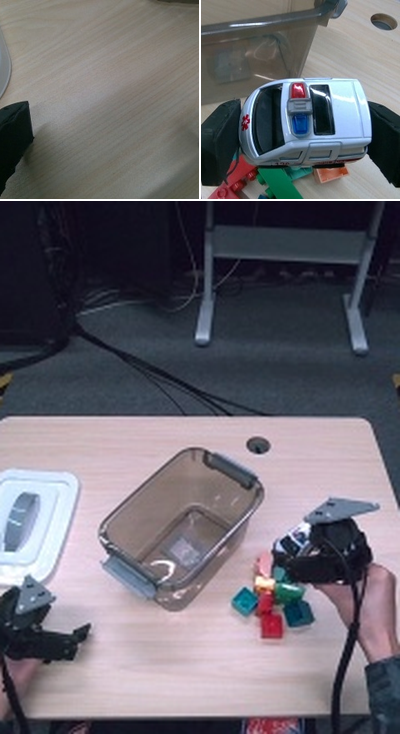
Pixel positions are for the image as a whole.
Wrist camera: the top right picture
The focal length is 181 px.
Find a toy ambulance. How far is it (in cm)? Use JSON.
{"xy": [306, 120], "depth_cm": 7.1}
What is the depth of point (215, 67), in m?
0.18
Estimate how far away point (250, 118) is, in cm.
8.0
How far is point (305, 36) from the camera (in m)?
0.17
